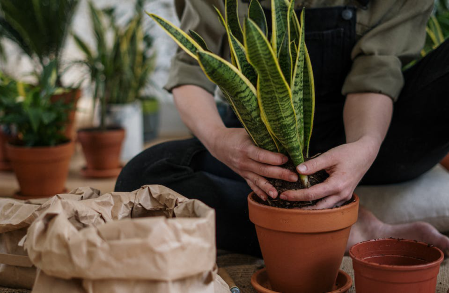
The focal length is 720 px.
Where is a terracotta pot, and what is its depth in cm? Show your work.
Location: (41, 169)
Edge pixels: (14, 171), (68, 165)
Apparent size = sqrt((68 - 14)^2 + (171 - 165)^2) = 54 px
Actual size: about 13.4 cm
Depth = focal length * actual size / apparent size = 720 * 13.4 / 54 = 178.7 cm
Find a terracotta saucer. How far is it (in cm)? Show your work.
Location: (26, 197)
Edge pixels: (12, 197), (67, 191)
Apparent size = sqrt((67 - 12)^2 + (197 - 191)^2) = 55 px
Actual size: about 13.7 cm
Depth = focal length * actual size / apparent size = 720 * 13.7 / 55 = 179.3 cm
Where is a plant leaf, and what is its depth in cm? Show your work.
Location: (272, 92)
Edge pixels: (249, 20), (297, 164)
Apparent size = sqrt((297 - 249)^2 + (164 - 20)^2) = 152 px
Actual size: about 23.2 cm
Depth = focal length * actual size / apparent size = 720 * 23.2 / 152 = 109.9 cm
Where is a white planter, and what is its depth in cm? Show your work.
Location: (130, 126)
Edge pixels: (122, 104), (134, 156)
Apparent size = sqrt((134 - 122)^2 + (156 - 104)^2) = 53 px
Actual size: about 16.6 cm
Depth = focal length * actual size / apparent size = 720 * 16.6 / 53 = 225.5 cm
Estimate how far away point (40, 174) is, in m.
1.780
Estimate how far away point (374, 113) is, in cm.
129.5
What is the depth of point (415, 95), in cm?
136.8
